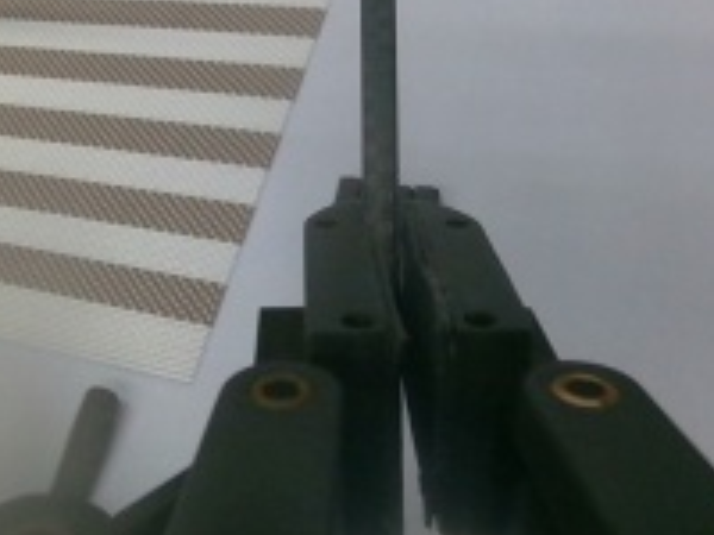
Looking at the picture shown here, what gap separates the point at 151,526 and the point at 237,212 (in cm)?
14.6

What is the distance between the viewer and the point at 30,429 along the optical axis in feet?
0.615

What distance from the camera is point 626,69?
20.0 cm

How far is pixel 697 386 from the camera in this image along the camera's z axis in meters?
0.164

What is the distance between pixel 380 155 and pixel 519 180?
0.102 m

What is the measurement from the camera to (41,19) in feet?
0.813

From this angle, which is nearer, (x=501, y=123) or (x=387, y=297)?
(x=387, y=297)

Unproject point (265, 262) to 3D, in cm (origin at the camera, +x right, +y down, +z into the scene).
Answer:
(-2.3, -0.2, 19.5)

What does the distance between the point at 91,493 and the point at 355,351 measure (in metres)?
0.126

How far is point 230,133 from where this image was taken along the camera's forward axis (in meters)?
0.214

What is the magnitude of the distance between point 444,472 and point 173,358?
0.120 metres

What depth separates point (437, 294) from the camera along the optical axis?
0.266 feet

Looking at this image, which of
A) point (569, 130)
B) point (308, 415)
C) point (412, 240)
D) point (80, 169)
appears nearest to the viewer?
point (308, 415)

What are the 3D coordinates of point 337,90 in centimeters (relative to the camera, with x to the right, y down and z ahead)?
(-0.6, -4.9, 21.3)

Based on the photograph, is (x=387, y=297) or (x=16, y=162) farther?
(x=16, y=162)

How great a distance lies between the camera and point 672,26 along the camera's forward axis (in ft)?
0.665

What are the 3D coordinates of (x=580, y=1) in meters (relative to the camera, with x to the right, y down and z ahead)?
(0.061, -0.073, 0.211)

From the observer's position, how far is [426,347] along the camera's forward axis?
0.083 metres

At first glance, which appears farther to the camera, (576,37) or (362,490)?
(576,37)

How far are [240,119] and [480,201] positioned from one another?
0.072 meters

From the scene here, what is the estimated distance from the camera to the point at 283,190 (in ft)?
0.664

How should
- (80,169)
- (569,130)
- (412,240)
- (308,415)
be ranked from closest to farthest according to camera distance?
(308,415)
(412,240)
(569,130)
(80,169)

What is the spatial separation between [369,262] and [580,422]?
0.030 metres
